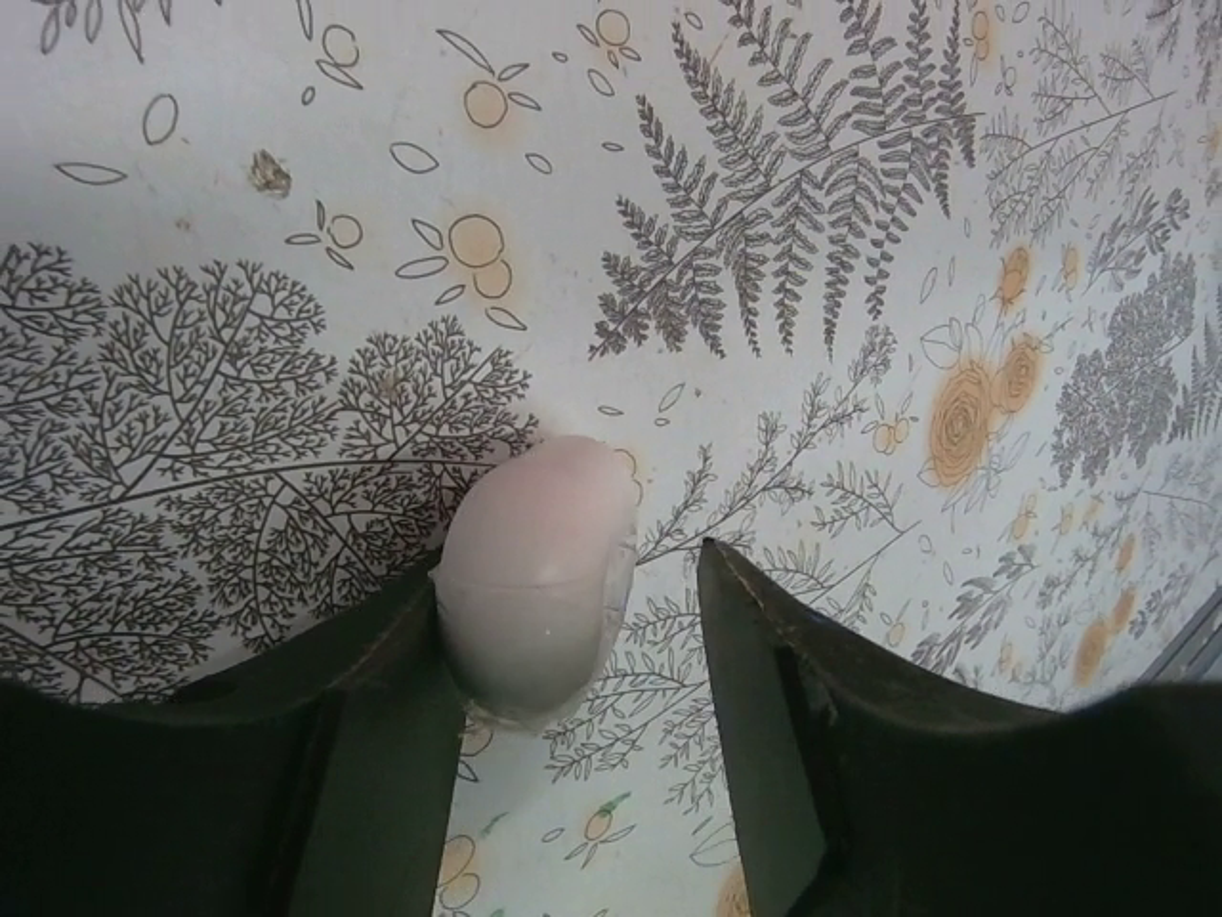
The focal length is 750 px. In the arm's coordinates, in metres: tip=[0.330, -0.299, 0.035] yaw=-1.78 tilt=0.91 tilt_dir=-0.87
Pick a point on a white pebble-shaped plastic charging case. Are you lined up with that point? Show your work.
White pebble-shaped plastic charging case: pixel (531, 577)
Spot straight below the gripper: (542, 536)
Error right in the image ≈ -0.026 m
Error up in the image ≈ 0.007 m (as if seen from straight overhead; perspective puts the point's pixel below the landing spot)
Image right, in the arm's axes = (cos(yaw), sin(yaw)) = (cos(-1.78), sin(-1.78)) = (-0.208, -0.978)
Image up, in the arm's axes = (-sin(yaw), cos(yaw)) = (0.978, -0.208)
Move = error right × image right + error up × image up = -0.026 × (-0.208, -0.978) + 0.007 × (0.978, -0.208) = (0.012, 0.024) m
Target = tip + move = (0.330, -0.299) + (0.012, 0.024) = (0.342, -0.275) m
Length of the move = √(0.012² + 0.024²) = 0.027 m
Lined up (within 0.02 m)? 0.027 ≥ 0.02, so no
